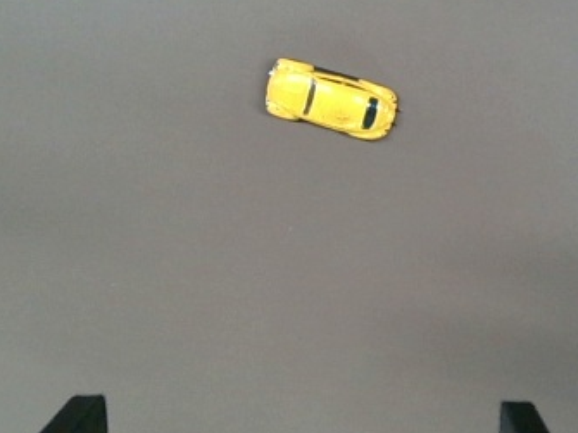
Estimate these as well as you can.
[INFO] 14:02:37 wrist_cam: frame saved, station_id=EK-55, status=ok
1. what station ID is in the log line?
Station ID EK-55
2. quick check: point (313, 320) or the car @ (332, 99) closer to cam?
The car @ (332, 99).
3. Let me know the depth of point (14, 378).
26.0 inches.
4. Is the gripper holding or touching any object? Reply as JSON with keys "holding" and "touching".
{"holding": null, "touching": null}
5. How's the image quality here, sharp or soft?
It's a bit soft and low-res, but clear enough to make out the scene.
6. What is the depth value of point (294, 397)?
24.7 inches.
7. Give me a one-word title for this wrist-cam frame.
Car
